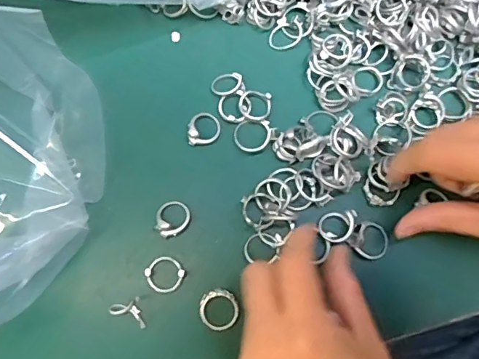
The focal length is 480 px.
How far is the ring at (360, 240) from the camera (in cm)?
28.0
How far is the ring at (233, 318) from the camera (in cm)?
27.6
